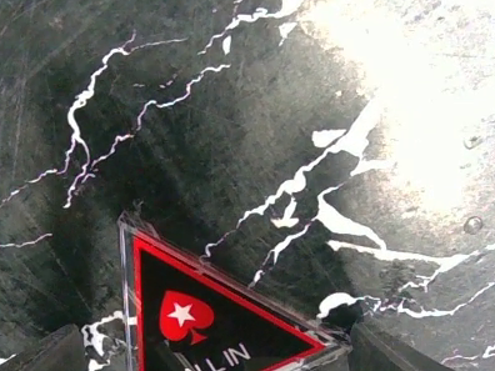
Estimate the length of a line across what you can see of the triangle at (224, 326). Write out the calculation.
Real size: about 4.9 cm
Endpoints: (131, 331), (307, 323)
Size in the image = sqrt((307 - 131)^2 + (331 - 323)^2) = 176 px
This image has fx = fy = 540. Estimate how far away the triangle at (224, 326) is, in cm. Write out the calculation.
Depth = focal length * real size / size in the image = 540 * 4.9 / 176 = 15.0 cm
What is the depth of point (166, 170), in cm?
13.6
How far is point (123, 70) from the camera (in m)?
0.127
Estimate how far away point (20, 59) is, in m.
0.126
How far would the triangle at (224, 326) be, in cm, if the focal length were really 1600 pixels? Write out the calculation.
Depth = focal length * real size / size in the image = 1600 * 4.9 / 176 = 44.5 cm
